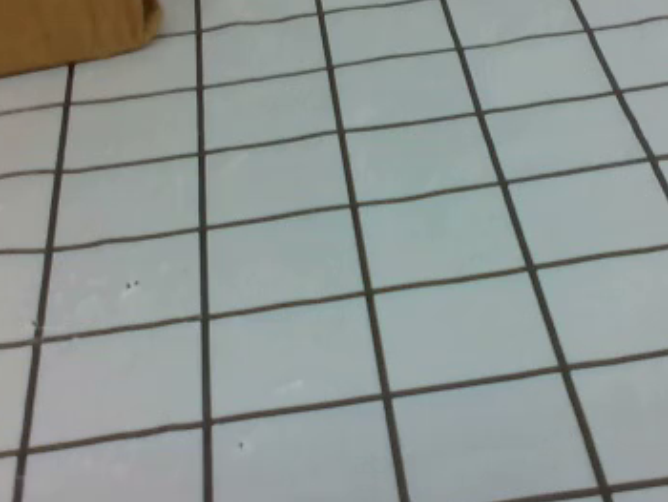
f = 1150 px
Given the spot at (x=208, y=16) and the spot at (x=125, y=294), the farther one from the lens is the spot at (x=208, y=16).
For the spot at (x=18, y=243) versus the spot at (x=605, y=407), the deeper object is the spot at (x=18, y=243).
The vector from the spot at (x=125, y=294) to the spot at (x=208, y=16) has a length of 15.7 cm.
The depth of the spot at (x=96, y=237) is 37.5 cm.
Of the spot at (x=615, y=6) and the spot at (x=195, y=386), the one with the larger depth is the spot at (x=615, y=6).
Taking depth into account, the spot at (x=96, y=237) and the spot at (x=615, y=6) are 21.9 cm apart.
